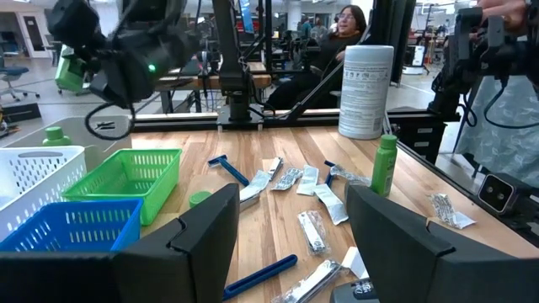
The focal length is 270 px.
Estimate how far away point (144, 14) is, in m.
0.354
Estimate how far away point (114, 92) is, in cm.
35.0
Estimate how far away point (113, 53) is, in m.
0.329
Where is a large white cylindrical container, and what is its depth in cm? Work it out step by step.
Pixel: (367, 58)
Opposite edges: (342, 89), (387, 93)
Size in pixels = sqrt((387 - 342)^2 + (93 - 89)^2) = 45 px
Actual size ≈ 10.4 cm
Depth = focal length * actual size / size in pixels = 270 * 10.4 / 45 = 62.4 cm
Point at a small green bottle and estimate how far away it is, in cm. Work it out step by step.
Pixel: (386, 152)
Opposite edges: (374, 163), (394, 166)
Size in pixels = sqrt((394 - 374)^2 + (166 - 163)^2) = 20 px
Actual size ≈ 2.9 cm
Depth = focal length * actual size / size in pixels = 270 * 2.9 / 20 = 39.1 cm
